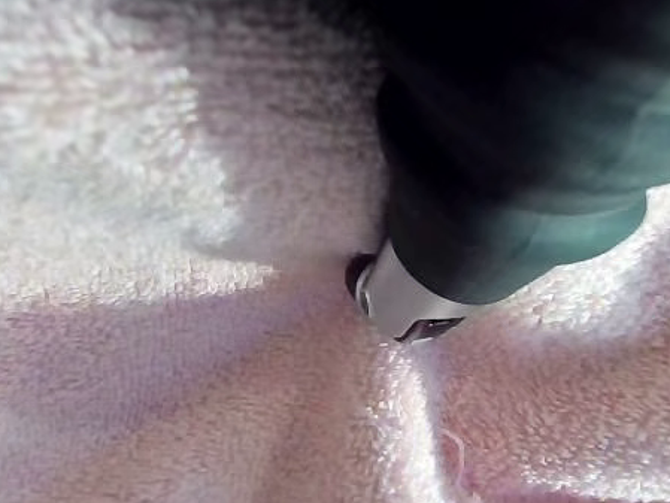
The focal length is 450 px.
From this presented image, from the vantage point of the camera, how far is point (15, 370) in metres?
0.122

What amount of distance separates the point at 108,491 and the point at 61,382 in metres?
0.029

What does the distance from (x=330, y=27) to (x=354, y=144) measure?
0.021 metres

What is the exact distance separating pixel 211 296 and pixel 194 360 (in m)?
0.017

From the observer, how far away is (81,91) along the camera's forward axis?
89mm

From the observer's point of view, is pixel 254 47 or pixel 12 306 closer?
pixel 254 47

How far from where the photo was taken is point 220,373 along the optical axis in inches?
4.58

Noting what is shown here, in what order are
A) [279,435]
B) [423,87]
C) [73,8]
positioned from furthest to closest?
[279,435], [73,8], [423,87]

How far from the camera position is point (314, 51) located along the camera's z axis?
0.084m

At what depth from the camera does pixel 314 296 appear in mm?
109

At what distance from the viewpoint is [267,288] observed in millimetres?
111

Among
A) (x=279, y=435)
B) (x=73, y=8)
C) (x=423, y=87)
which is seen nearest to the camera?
(x=423, y=87)

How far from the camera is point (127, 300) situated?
0.382 feet

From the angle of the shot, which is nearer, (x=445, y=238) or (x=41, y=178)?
(x=445, y=238)

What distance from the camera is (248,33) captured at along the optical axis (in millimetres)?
83

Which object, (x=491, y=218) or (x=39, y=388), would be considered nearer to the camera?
(x=491, y=218)

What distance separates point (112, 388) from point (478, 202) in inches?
3.99

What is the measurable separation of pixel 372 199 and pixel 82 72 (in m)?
0.056

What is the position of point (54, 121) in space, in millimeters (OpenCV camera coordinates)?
(-51, -24, 92)

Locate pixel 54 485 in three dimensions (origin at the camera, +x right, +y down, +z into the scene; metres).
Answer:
(-0.067, 0.056, 0.119)

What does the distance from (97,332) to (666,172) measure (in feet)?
0.407

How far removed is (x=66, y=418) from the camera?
0.121 metres

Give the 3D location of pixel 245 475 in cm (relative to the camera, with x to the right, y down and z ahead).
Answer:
(-2.1, 5.4, 11.3)
